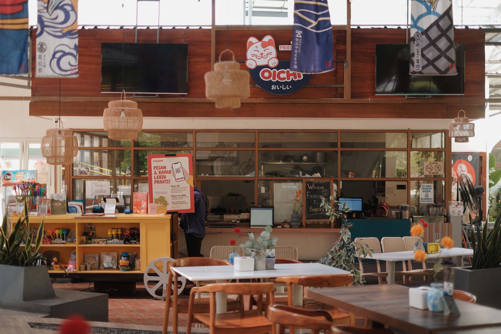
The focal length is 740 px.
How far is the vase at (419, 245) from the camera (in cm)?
860.0
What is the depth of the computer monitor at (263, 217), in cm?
1110.0
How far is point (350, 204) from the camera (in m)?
11.100
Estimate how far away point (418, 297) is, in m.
4.004
